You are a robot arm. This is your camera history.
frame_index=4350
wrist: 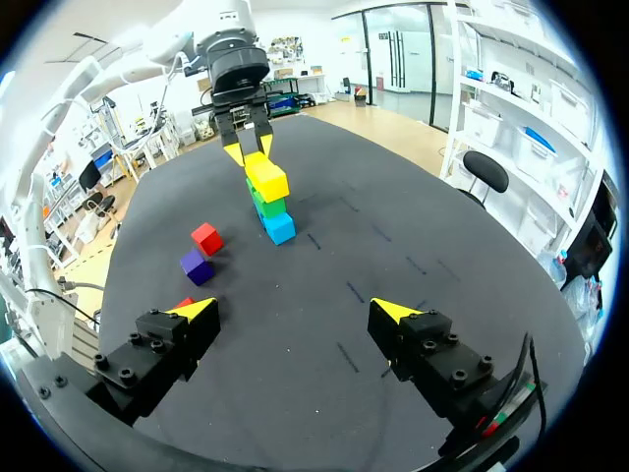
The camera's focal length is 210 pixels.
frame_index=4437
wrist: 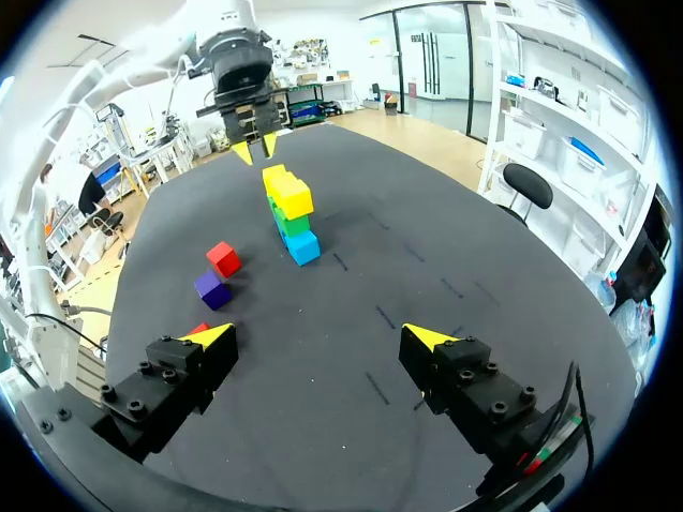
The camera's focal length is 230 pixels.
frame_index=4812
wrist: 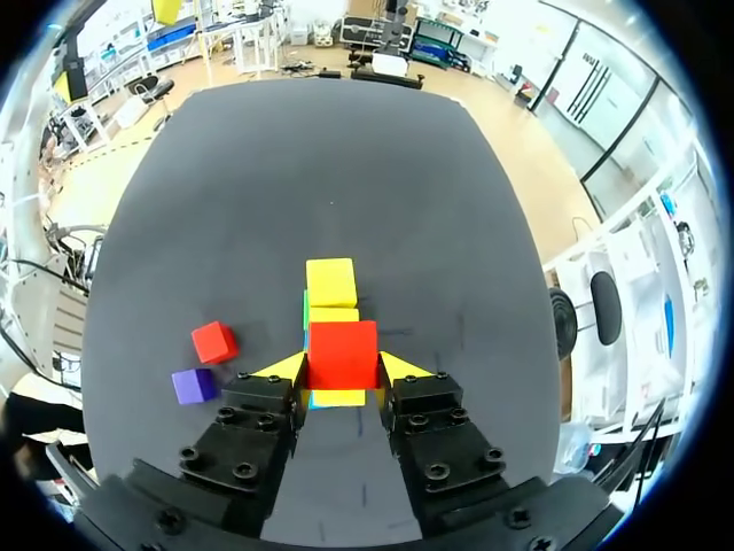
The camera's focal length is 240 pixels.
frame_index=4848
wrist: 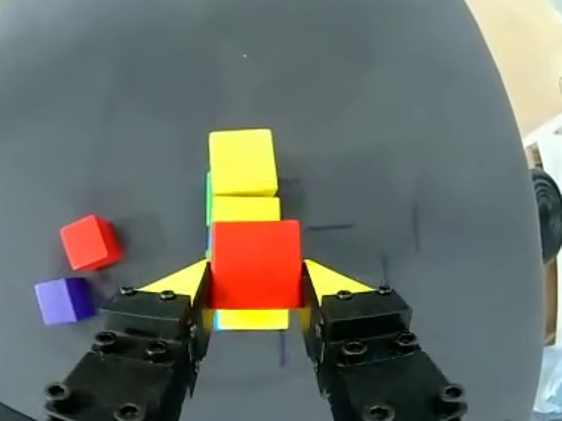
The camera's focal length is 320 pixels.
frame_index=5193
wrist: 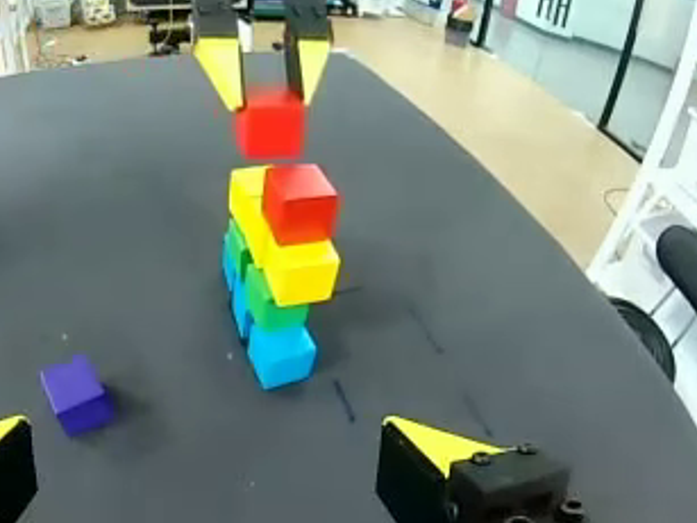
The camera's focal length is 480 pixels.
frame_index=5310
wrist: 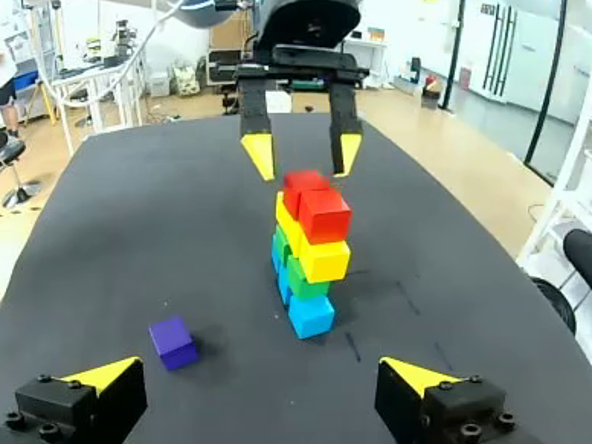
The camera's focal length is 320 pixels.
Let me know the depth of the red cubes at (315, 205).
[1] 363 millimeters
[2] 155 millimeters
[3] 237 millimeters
3
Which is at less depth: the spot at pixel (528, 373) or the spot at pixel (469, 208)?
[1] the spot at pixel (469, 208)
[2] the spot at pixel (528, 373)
2
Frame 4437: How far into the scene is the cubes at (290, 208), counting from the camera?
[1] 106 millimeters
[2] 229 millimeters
2
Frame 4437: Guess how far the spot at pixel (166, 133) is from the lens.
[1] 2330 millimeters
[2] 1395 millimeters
2
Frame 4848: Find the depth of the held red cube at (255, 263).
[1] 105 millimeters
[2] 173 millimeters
1
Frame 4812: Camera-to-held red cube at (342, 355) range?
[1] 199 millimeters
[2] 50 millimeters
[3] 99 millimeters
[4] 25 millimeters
3
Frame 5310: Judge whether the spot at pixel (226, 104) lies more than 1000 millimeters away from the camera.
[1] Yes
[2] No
1
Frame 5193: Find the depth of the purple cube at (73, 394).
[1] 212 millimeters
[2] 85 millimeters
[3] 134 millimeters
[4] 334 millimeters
1
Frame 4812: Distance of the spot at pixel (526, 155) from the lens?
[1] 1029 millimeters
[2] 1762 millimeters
2
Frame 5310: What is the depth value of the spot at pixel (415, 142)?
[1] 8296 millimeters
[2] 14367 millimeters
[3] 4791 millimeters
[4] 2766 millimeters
4
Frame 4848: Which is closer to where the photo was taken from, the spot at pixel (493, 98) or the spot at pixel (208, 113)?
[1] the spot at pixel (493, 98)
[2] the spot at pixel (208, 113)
2
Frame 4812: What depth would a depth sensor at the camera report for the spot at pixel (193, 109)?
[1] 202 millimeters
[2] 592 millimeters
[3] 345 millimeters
3
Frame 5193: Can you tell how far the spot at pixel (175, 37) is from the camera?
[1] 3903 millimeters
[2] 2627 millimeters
2
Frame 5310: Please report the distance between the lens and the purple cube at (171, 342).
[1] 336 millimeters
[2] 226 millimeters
2
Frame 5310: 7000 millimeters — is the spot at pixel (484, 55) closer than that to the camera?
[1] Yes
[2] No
1
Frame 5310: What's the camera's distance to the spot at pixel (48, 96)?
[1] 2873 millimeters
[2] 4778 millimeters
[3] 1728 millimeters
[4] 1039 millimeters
1
